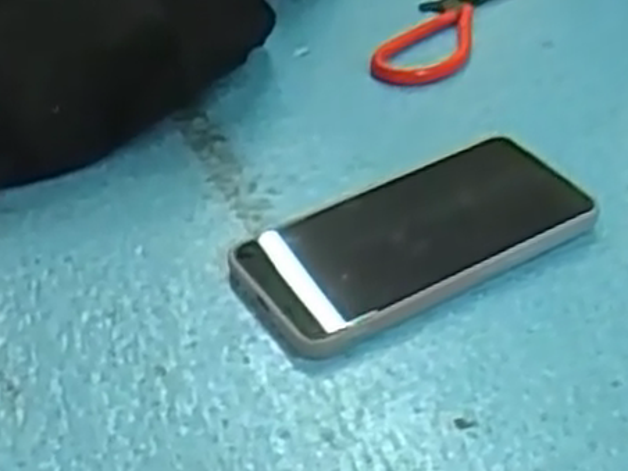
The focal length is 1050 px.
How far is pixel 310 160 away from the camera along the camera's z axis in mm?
545

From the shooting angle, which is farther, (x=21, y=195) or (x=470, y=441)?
(x=21, y=195)

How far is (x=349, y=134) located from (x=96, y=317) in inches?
6.89

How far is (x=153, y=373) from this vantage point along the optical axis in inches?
17.09

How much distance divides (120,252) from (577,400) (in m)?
0.219

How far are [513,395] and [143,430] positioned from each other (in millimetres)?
148

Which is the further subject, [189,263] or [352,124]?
[352,124]

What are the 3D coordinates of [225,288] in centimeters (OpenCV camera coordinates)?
(-4.0, 2.4, 47.3)

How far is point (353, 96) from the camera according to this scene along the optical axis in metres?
0.583

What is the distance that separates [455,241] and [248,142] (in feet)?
0.474

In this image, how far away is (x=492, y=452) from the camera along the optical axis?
397mm

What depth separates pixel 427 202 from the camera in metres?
0.497

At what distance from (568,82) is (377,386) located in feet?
0.849

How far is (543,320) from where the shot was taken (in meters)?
0.452

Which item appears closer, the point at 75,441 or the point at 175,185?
the point at 75,441

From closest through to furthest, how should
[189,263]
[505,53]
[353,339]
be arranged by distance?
[353,339] → [189,263] → [505,53]

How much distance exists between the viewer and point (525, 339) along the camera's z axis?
444 mm

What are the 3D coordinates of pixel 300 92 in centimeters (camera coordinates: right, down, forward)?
(-0.7, -8.0, 59.6)

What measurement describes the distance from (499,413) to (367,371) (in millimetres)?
56

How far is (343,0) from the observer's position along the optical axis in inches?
26.93

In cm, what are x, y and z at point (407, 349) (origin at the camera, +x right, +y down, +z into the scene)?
(4.0, 4.8, 44.0)

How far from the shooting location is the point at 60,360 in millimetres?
439

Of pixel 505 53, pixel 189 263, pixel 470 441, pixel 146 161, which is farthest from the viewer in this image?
pixel 505 53
